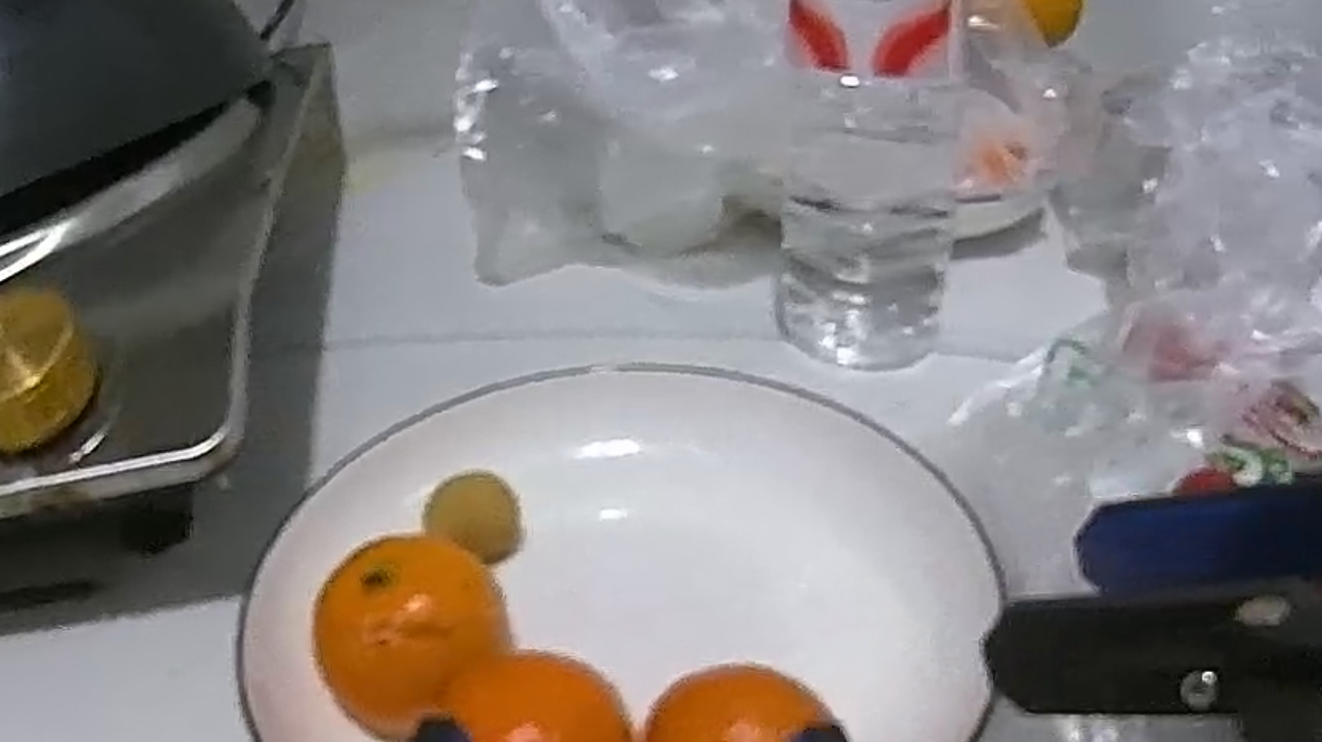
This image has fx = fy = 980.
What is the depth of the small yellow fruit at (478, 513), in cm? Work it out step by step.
Actual size ~ 2.6 cm
Edge pixels: (434, 490), (523, 537)
Size in the image = sqrt((523 - 434)**2 + (537 - 490)**2) = 101 px
Distance from the camera = focal length * actual size / size in the image = 980 * 2.6 / 101 = 25.2 cm
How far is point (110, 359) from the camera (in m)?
0.232
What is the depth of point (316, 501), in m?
0.248
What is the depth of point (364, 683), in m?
0.197
